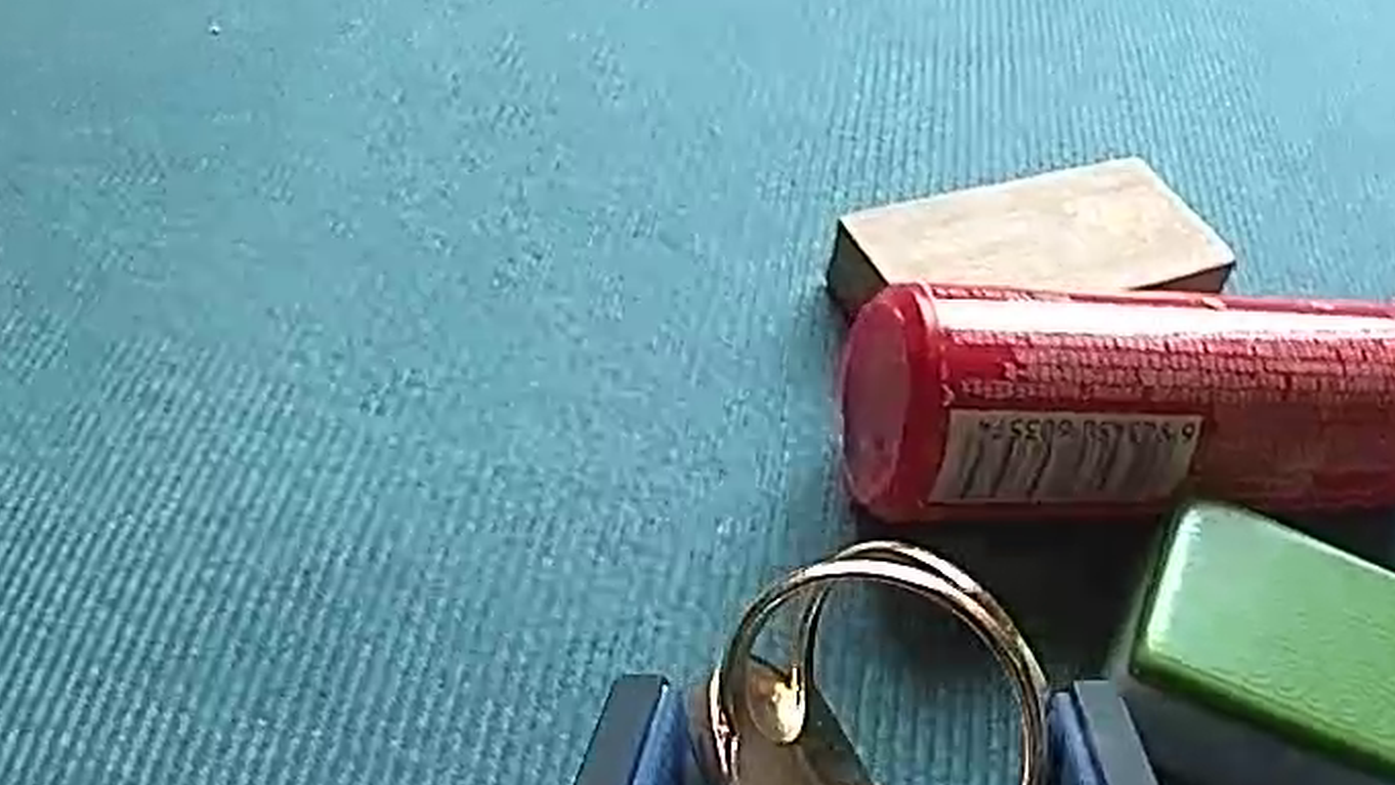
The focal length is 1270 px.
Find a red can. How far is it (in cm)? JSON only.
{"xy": [984, 402], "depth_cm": 13.8}
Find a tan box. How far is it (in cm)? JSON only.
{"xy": [1111, 226], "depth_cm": 19.3}
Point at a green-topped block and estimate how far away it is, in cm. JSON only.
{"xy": [1281, 671], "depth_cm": 13.4}
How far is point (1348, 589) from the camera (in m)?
0.14
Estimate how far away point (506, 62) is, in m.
0.22
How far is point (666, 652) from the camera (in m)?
0.14
